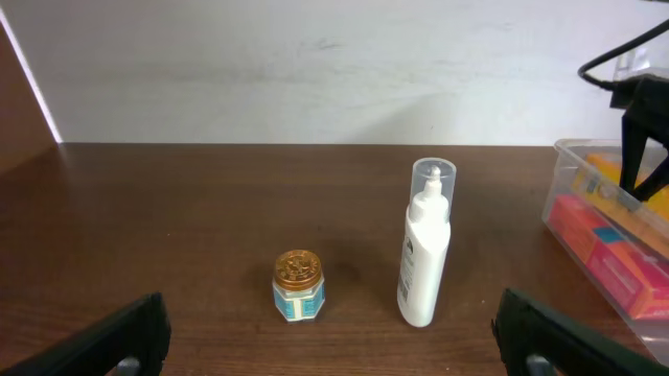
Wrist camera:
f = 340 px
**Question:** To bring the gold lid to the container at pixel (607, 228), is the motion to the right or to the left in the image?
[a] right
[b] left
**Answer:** [a] right

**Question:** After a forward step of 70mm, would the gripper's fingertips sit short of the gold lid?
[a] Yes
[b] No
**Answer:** [a] Yes

